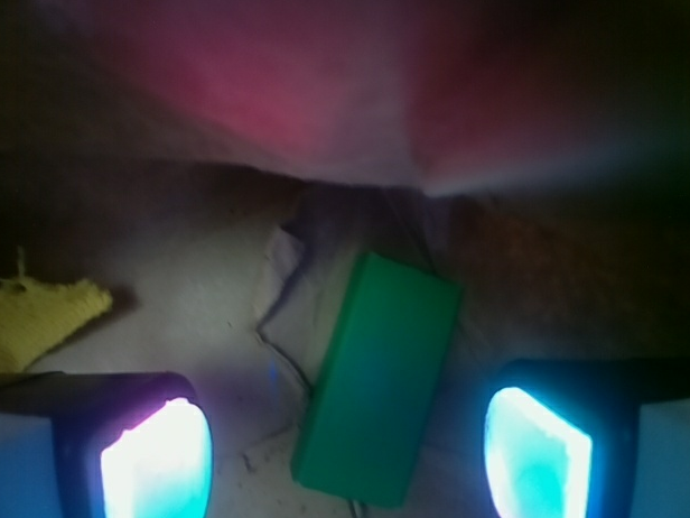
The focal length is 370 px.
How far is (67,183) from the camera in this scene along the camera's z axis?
104mm

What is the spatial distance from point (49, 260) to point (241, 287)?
0.06 meters

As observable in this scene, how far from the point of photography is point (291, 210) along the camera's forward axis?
0.11 metres

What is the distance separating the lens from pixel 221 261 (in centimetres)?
10.9

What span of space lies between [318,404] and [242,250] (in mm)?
50

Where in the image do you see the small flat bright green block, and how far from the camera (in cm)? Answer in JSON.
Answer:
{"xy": [379, 380], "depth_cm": 9.7}

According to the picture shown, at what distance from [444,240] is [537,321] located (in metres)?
0.04

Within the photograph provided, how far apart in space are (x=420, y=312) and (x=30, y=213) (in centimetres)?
11.9

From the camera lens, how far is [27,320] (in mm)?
87

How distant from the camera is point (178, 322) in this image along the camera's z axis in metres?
0.10

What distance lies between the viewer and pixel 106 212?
10.5 centimetres

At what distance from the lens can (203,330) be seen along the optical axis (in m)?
0.11

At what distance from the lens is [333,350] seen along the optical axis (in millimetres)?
102

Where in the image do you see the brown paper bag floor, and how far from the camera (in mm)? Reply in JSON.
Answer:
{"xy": [189, 297], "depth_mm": 107}

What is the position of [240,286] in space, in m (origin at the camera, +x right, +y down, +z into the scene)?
(-0.031, 0.008, 0.109)

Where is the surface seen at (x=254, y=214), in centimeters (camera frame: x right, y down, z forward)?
(-2.7, -1.4, 11.2)
